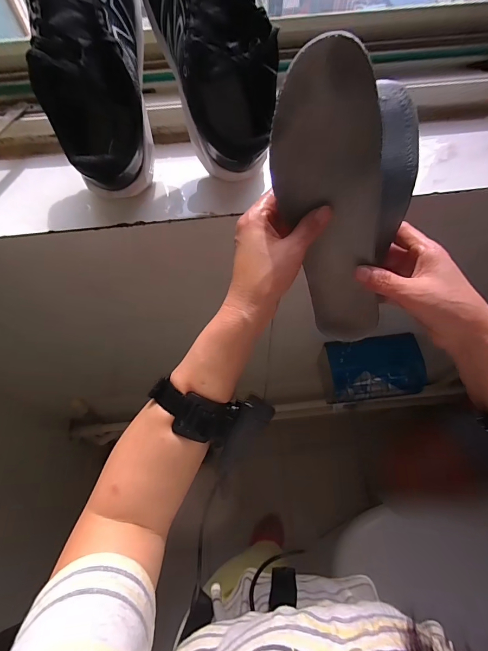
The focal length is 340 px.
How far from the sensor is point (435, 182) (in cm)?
41.9

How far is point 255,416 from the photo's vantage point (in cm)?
31.5

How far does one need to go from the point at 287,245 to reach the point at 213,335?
0.098 metres

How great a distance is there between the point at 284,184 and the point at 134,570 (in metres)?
0.321

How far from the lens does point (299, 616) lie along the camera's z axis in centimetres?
24.8

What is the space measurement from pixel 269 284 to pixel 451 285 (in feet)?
0.494

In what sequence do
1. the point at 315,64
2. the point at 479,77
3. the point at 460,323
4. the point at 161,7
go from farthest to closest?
the point at 479,77, the point at 161,7, the point at 460,323, the point at 315,64

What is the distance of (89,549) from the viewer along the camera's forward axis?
0.258 m

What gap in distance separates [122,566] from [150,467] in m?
0.066

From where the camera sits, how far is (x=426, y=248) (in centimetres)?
30.9

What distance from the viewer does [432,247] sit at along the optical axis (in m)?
0.308

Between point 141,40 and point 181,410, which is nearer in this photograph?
point 181,410

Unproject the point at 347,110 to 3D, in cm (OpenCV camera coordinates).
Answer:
(7.9, -16.5, 26.4)

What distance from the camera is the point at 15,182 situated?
43.5 cm

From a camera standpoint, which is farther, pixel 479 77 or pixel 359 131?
pixel 479 77

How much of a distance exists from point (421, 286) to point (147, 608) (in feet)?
1.033

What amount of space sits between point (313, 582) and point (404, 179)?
49.8cm

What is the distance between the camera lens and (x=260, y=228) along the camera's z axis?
29.8 cm

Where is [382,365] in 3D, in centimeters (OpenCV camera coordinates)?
(30.4, 8.7, 75.6)

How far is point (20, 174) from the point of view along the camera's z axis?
44.1cm

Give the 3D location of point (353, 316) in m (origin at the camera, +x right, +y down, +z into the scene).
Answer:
(0.114, -0.010, 0.358)

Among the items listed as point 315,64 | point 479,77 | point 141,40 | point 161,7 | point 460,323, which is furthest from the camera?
point 479,77

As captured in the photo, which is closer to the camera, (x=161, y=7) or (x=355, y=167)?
(x=355, y=167)
